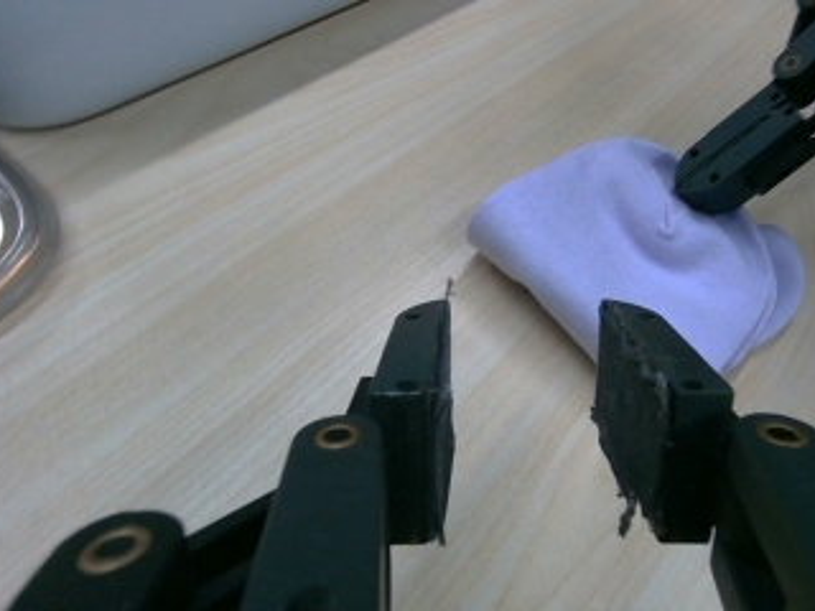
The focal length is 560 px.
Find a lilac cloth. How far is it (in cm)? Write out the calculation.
Position in the image: (587, 230)
Edges: (549, 163), (747, 351)
Span in pixels = √((747 − 549)² + (351 − 163)²) = 273 px
True span ≈ 8.7 cm
Distance from the camera = focal length × true span ÷ span in pixels = 560 × 8.7 ÷ 273 = 17.8 cm
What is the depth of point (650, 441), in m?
0.073
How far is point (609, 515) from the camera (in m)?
0.149
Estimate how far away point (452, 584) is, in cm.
13.3
